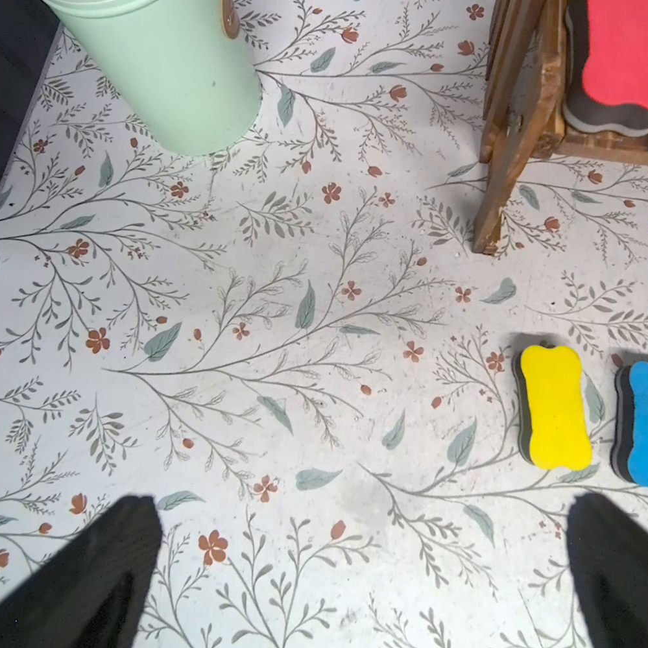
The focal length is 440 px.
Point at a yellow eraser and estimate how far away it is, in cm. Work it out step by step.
Position in the image: (561, 446)
Edge pixels: (528, 410), (583, 405)
Apparent size = √((583 − 528)² + (410 − 405)²) = 55 px
True size ≈ 3.5 cm
Depth = focal length × true size ÷ apparent size = 440 × 3.5 ÷ 55 = 28.0 cm
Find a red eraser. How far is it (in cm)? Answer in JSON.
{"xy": [630, 73], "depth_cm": 17.2}
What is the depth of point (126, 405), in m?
0.315
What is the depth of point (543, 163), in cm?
35.1
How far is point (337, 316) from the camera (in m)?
0.325
